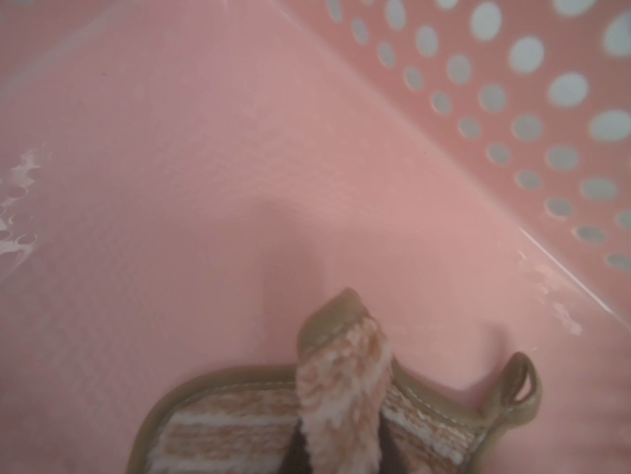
> How far is the spot at x=351, y=247 to the spot at x=509, y=304?
[1] 307 millimetres [2] 72 millimetres [3] 35 millimetres [4] 149 millimetres
2
> Estimate how far the spot at x=586, y=214 lies from the spot at x=546, y=106 in the physical scene.
[1] 72 millimetres [2] 193 millimetres [3] 44 millimetres [4] 118 millimetres
3
> How far into the scene is the spot at x=351, y=247, counting from the camera?
[1] 163 millimetres [2] 231 millimetres [3] 327 millimetres [4] 115 millimetres
4
> How far is the spot at x=517, y=411 to the spot at x=589, y=314?
[1] 115 millimetres [2] 54 millimetres
2
